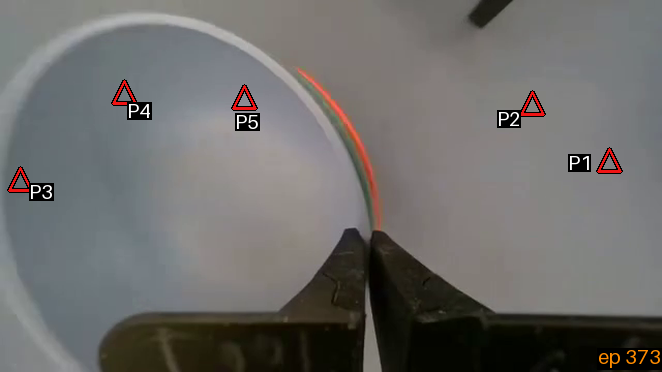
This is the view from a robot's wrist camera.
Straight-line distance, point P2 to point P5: 6.7 inches.
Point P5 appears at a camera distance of 5.2 inches.
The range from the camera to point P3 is 5.0 inches.
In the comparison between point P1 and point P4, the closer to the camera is point P4.
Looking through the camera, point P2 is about 7.9 inches away.
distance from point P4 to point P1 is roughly 10.1 inches
